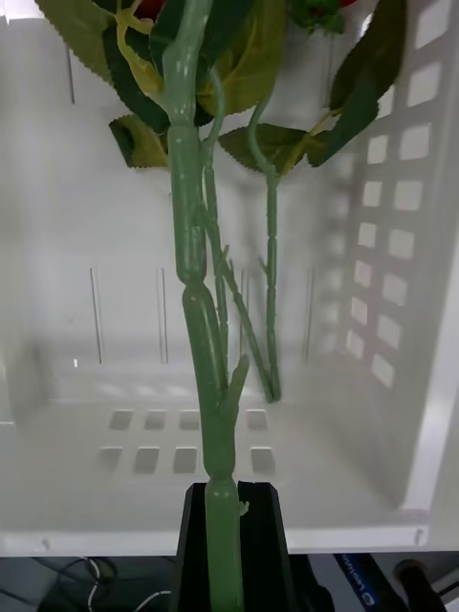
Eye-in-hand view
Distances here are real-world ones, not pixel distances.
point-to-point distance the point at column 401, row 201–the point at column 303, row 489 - 6.9 inches
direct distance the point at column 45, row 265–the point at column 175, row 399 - 5.4 inches
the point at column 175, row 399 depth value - 11.6 inches
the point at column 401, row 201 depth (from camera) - 8.0 inches
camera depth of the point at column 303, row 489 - 8.8 inches
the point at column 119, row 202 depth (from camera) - 9.8 inches
